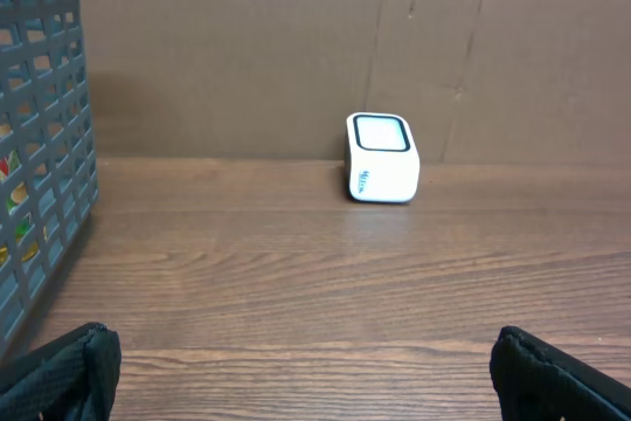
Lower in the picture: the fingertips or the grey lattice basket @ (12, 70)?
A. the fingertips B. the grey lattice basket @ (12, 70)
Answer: A
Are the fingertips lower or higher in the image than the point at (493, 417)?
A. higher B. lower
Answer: A
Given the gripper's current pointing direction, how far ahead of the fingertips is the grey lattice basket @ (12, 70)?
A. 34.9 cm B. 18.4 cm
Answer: B
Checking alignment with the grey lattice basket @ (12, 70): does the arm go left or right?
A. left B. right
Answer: A
